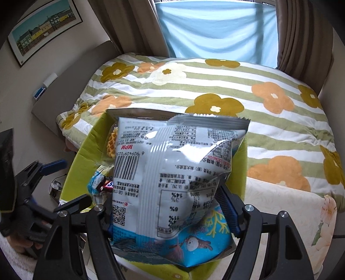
- Am I right that the point at [240, 158] is closer to the camera than the large silver-and-blue snack bag at pixel [179, 172], or not? Yes or no?
- no
- The point at [69, 106] — depth (cm)? Reply in plain English.
- The camera is separated from the point at [69, 106] by 79.6 cm.
- Depth comparison between the box at pixel [86, 146] and the point at [155, 212]: which is farther? Reply in plain English.
- Given the box at pixel [86, 146] and the point at [155, 212], the farther one from the lens is the box at pixel [86, 146].
- Looking at this photo, what's the depth of the flower-patterned striped quilt at pixel [237, 90] (cm)? Reply in plain English.
- From the lens, the flower-patterned striped quilt at pixel [237, 90] is about 61.5 cm away.
- As seen in the photo, which lies farther from the camera: the point at [87, 215] or the point at [233, 110]? Reply in plain English.
- Depth comparison of the point at [87, 215] and the point at [233, 110]: the farther is the point at [233, 110].
